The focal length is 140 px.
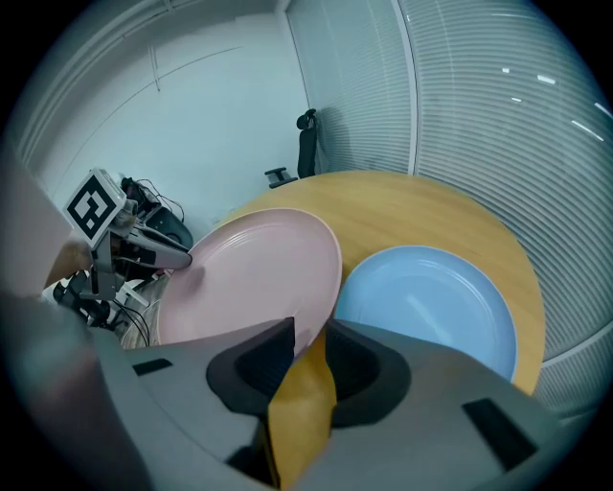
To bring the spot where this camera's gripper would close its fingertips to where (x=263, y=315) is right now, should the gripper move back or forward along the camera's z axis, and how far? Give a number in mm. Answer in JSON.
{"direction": "forward", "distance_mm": 37}

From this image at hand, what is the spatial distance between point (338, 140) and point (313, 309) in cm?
136.4

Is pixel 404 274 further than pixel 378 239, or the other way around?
pixel 378 239

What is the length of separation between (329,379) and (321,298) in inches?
4.57

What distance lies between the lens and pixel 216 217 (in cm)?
163.7

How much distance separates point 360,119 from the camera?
738 millimetres

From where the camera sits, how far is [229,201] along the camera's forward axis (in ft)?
5.243

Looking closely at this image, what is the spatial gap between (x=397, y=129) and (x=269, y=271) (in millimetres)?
910

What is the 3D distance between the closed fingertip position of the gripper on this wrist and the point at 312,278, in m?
0.048

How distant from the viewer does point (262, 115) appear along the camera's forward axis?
117.3cm

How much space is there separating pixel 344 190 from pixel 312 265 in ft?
1.517

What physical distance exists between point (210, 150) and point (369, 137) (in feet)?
5.040

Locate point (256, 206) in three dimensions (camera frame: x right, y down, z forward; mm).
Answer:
(-215, -170, 585)

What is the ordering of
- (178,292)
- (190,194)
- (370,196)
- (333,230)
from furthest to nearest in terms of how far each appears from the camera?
(190,194), (370,196), (333,230), (178,292)

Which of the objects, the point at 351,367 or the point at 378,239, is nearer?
the point at 351,367

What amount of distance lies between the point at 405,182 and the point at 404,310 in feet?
1.817

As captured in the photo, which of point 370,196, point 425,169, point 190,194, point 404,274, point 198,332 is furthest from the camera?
point 190,194

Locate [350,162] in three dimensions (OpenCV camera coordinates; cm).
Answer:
(35.4, -69.1, 106.7)

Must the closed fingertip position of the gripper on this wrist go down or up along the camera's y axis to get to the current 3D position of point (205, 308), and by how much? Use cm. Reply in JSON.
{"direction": "down", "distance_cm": 2.4}

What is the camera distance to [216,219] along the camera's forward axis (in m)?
1.651

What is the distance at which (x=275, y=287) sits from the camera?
158 millimetres

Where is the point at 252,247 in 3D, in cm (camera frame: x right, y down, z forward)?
(-7.9, 0.2, 20.3)

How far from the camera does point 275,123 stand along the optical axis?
1258 mm

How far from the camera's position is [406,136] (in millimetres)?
536

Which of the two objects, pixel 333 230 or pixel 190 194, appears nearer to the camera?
pixel 333 230

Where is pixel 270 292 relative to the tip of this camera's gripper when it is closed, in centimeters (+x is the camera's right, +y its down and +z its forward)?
(-3.4, -0.1, 4.9)

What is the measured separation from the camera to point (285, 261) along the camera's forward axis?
0.562ft
